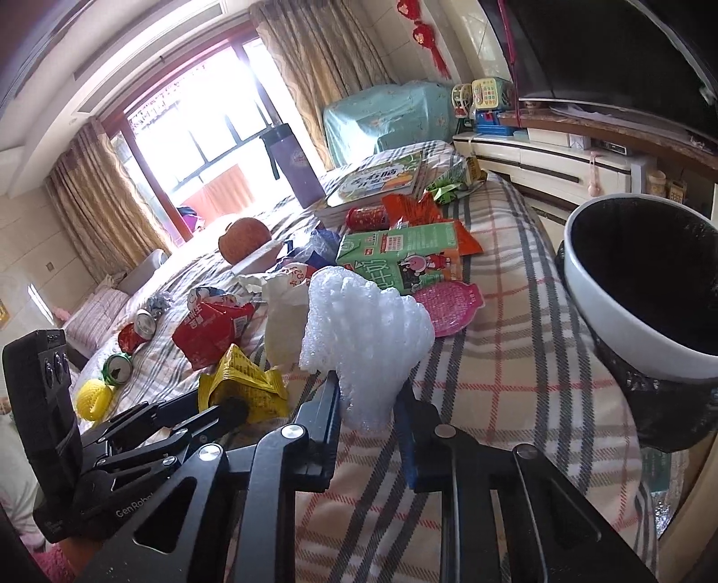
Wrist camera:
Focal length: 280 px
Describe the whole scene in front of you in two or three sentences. I'm in a bright room beside a bed with a plaid cover that is strewn with wrappers, cans, a carton, a tumbler and other items. White foam packaging is at my gripper's jaws, and a white bin with a black liner stands to the right. Behind the bed are a window with patterned curtains, a low cabinet and a large dark screen.
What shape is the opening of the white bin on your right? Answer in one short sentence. The bin's opening is round.
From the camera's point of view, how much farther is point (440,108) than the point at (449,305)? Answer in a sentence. Point (440,108) is 46.8 inches farther back.
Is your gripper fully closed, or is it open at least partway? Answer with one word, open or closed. Open
